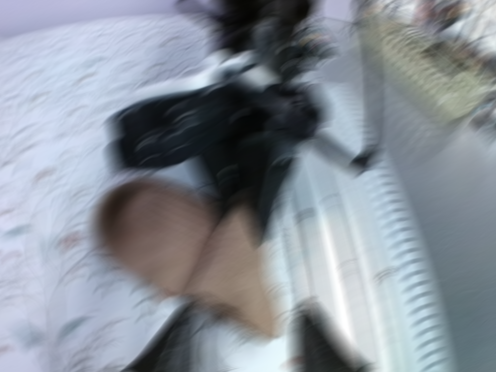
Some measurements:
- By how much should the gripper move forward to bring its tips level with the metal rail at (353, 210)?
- 13.9 centimeters
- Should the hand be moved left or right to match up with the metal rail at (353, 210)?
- right
